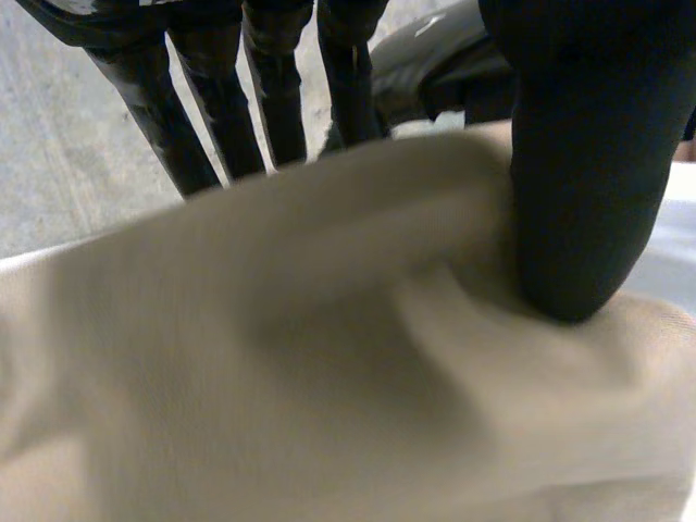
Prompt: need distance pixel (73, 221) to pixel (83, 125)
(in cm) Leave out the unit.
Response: 13.4

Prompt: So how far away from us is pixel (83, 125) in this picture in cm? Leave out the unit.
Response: 58.2

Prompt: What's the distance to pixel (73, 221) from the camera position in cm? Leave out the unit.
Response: 60.4

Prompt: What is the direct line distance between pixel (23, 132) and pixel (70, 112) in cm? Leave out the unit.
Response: 6.1

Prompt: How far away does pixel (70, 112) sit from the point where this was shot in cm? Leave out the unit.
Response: 57.0

